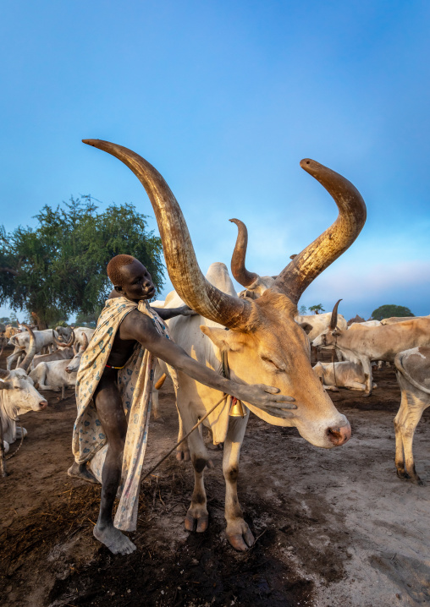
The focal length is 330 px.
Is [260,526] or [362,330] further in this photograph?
[362,330]

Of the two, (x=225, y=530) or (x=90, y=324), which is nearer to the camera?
(x=225, y=530)

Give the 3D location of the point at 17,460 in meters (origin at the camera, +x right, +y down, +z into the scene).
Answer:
(-2.63, 2.09, 4.41)

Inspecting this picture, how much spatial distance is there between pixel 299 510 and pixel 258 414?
4.85 feet

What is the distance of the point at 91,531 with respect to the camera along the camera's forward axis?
9.06 ft

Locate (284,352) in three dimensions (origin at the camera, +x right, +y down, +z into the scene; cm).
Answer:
(43, 30, 203)

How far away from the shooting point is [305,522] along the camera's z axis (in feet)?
9.46

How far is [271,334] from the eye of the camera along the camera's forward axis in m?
2.08

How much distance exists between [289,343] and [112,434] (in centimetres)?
150

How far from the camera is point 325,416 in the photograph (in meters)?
1.87

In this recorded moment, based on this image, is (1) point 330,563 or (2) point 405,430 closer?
(1) point 330,563

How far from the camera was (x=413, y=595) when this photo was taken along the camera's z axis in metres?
2.12

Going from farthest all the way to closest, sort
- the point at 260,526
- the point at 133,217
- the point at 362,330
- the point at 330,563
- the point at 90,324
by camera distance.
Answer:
the point at 90,324
the point at 133,217
the point at 362,330
the point at 260,526
the point at 330,563

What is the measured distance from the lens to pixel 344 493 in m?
3.39

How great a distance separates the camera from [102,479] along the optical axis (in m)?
2.43

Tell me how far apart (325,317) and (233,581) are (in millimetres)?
13356

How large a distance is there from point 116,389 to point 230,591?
5.13 ft

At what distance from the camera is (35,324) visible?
842 inches

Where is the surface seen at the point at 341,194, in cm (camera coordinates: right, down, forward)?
(79, -68, 207)

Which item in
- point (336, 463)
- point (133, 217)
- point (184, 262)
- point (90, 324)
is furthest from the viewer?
point (90, 324)

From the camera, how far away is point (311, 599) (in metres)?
2.10

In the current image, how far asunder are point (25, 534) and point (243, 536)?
5.94 feet

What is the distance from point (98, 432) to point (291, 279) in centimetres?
203
